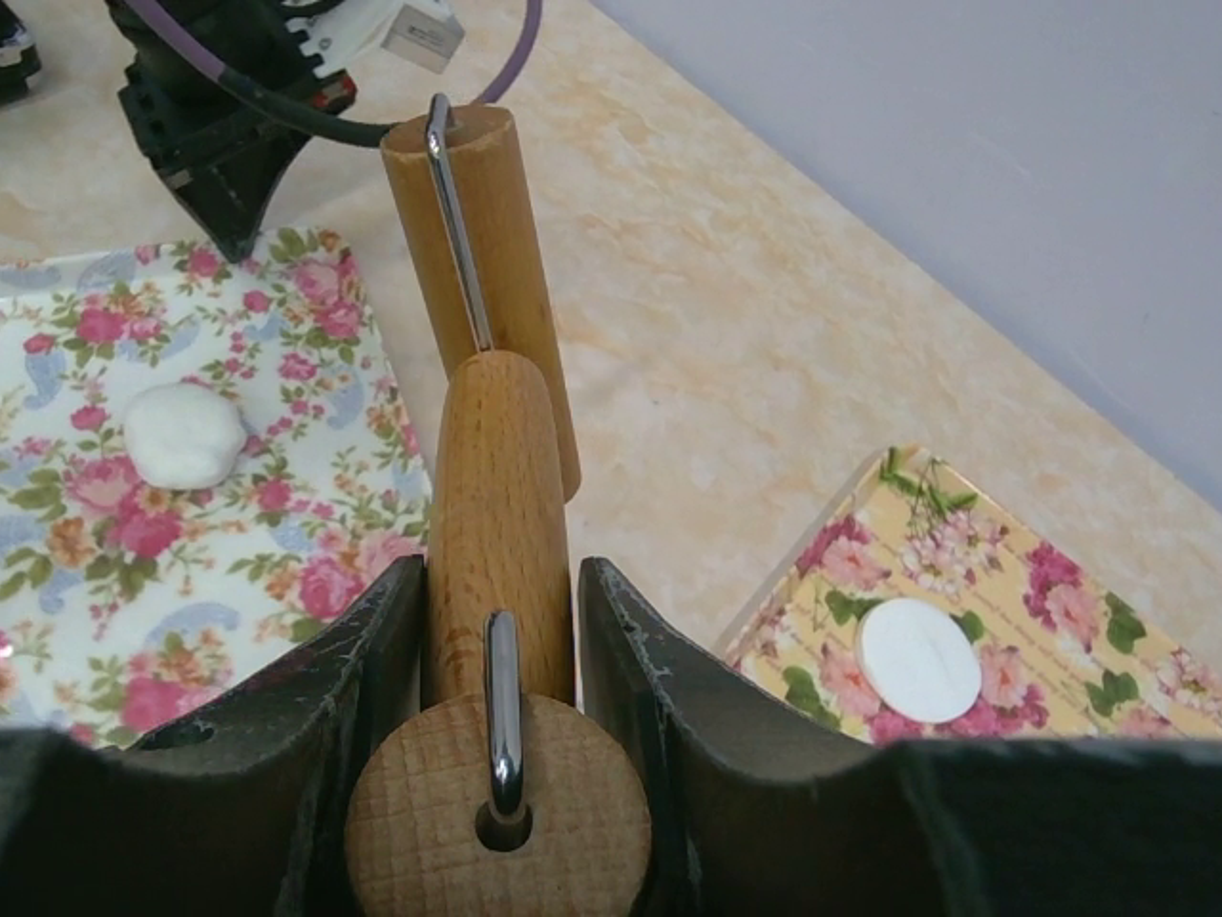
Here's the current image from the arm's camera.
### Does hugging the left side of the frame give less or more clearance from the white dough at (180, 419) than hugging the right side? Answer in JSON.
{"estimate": "less"}

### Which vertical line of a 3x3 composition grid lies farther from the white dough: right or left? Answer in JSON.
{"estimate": "right"}

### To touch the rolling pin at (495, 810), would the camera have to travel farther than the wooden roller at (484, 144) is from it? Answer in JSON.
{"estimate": "no"}

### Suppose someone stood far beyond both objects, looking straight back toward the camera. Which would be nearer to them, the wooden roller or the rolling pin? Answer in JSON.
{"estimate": "the wooden roller"}

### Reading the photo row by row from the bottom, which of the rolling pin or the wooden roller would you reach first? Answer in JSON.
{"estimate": "the rolling pin"}

